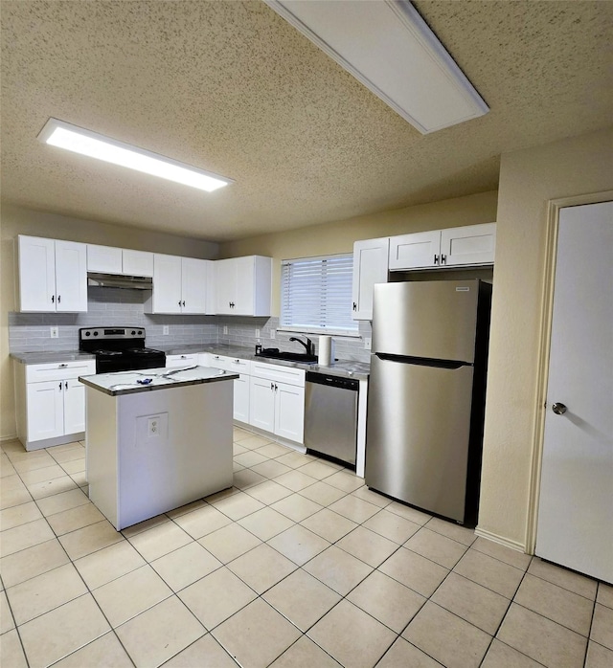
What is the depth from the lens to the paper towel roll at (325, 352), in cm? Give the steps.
Edges: (325, 335), (325, 366)
True span parallel to the image plane ~ 31.5 cm
Apparent span = 366 - 335 = 31 px
Focal length ~ 370 px
Distance = focal length * true span / apparent span = 370 * 31.5 / 31 = 376.0 cm
